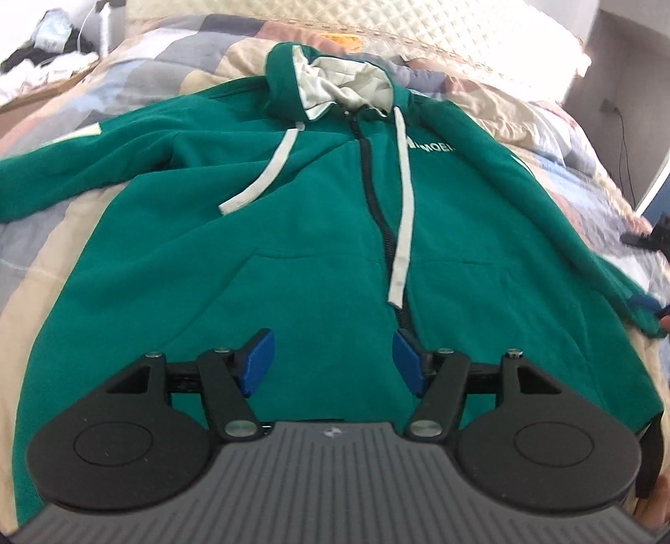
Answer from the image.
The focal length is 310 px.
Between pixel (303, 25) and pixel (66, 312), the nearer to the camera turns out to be pixel (66, 312).
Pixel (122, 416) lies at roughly 55 millimeters from the camera.
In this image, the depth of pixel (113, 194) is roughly 283 millimeters.
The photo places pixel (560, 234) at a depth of 316 millimeters.
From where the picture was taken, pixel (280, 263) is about 244 millimeters away.
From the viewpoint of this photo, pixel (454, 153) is 437 millimeters away.
